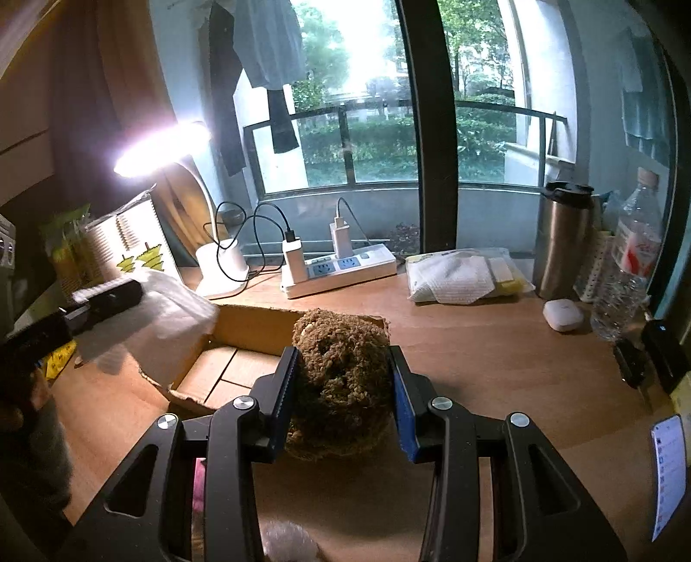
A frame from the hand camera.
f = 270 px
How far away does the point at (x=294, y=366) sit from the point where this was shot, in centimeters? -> 10.5 cm
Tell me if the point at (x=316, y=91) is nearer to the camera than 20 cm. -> no
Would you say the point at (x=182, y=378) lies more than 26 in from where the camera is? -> no
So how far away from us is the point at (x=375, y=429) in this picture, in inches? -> 3.8 in
